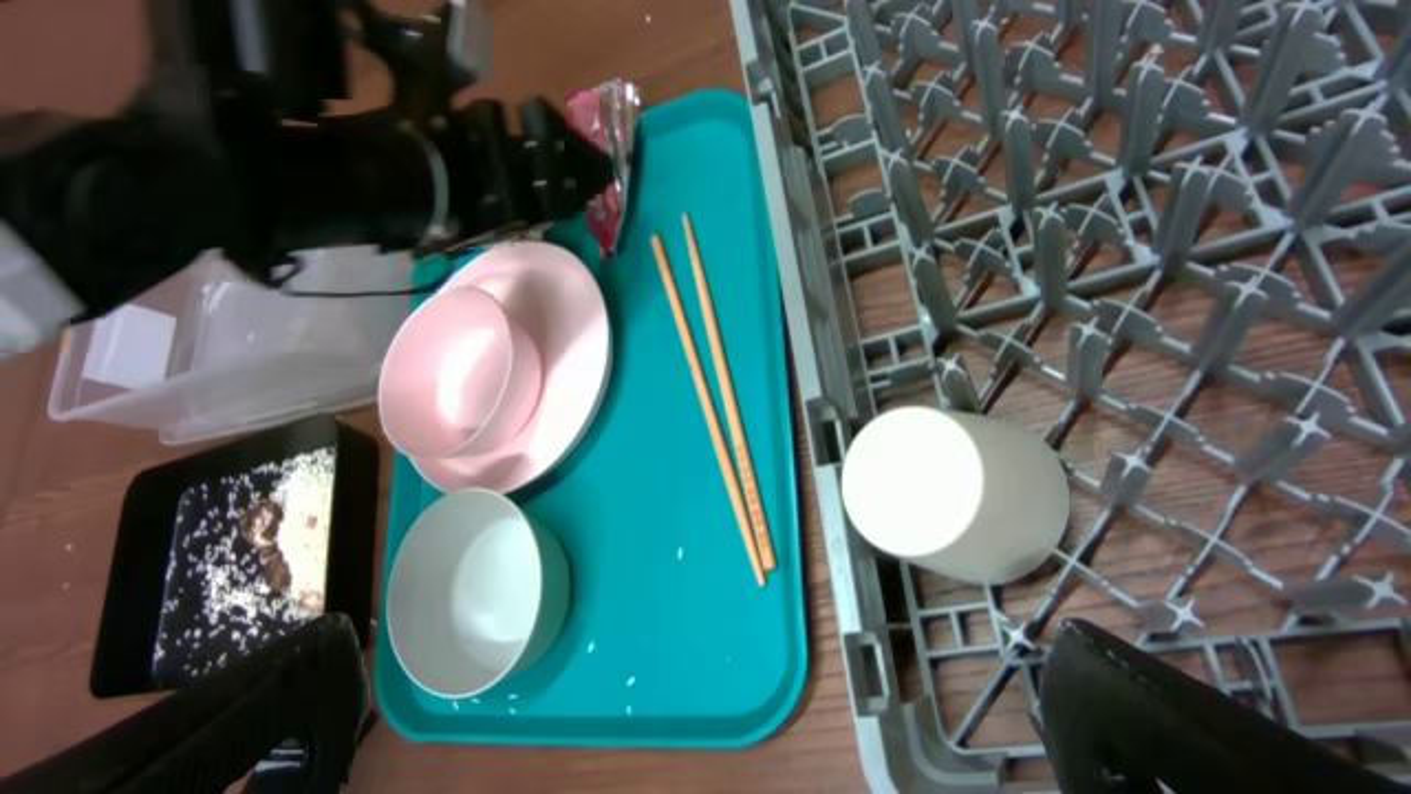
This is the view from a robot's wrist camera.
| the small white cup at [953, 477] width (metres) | 0.060 |
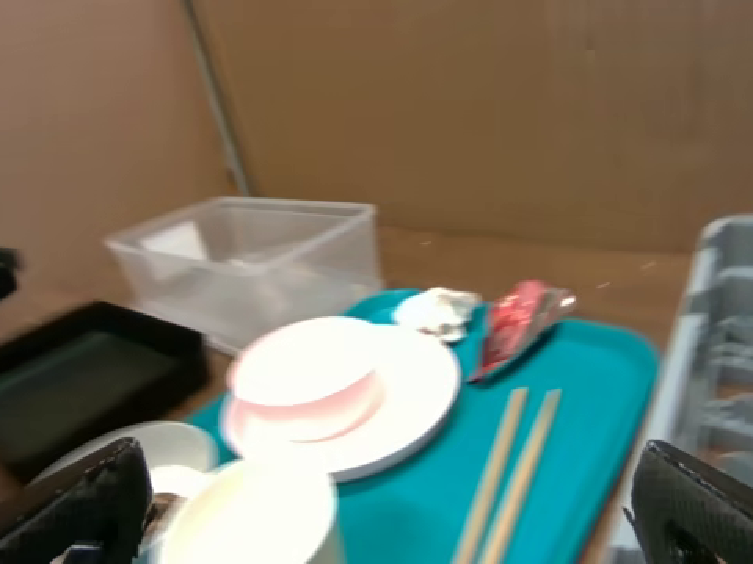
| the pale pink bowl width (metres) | 0.102 |
